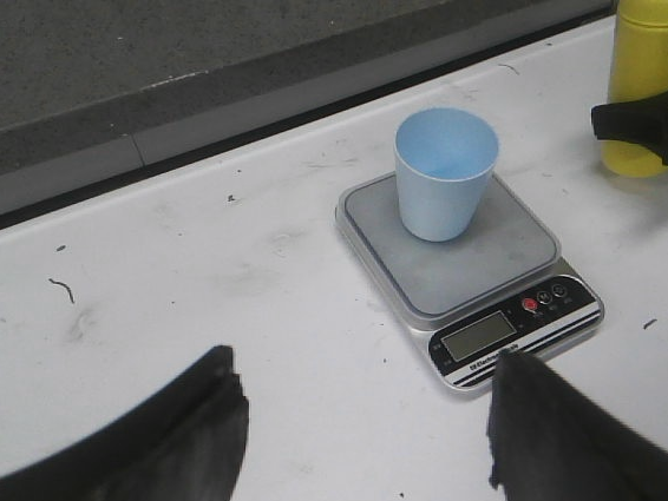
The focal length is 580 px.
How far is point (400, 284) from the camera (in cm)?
43.6
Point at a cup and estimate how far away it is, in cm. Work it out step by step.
Position in the image: (446, 146)
Endpoints: (446, 107), (446, 239)
Size in the image = 239 - 107 = 132 px
True size ≈ 9.9 cm
Depth = focal length * true size / size in the image = 580 * 9.9 / 132 = 43.5 cm
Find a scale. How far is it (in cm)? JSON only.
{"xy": [488, 291], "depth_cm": 43.6}
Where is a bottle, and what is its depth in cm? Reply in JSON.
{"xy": [659, 32], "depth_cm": 42.0}
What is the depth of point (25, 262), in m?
0.486
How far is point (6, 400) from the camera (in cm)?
41.3
